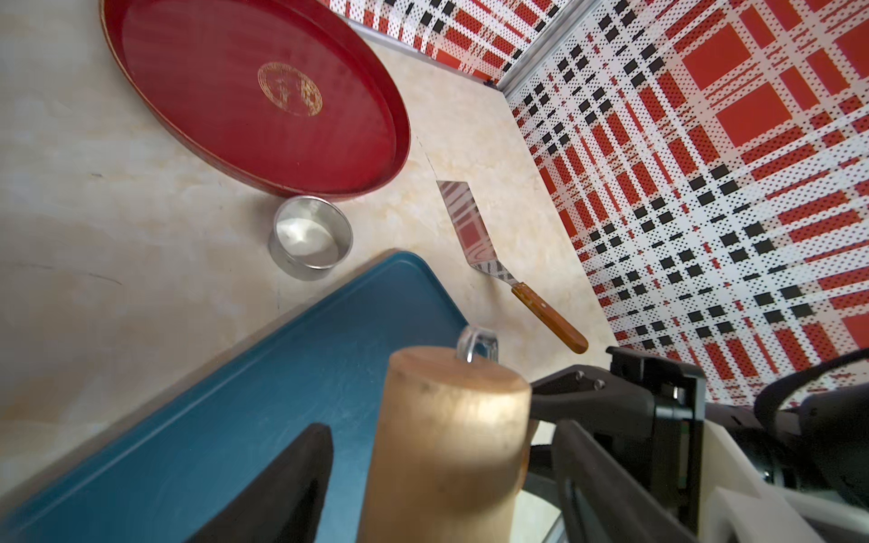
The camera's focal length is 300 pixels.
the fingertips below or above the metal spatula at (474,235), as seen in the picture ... Below.
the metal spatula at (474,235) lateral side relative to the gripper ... Right.
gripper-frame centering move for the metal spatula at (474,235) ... 5.6 centimetres to the right, 8.6 centimetres down.
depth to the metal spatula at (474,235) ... 48.0 centimetres.
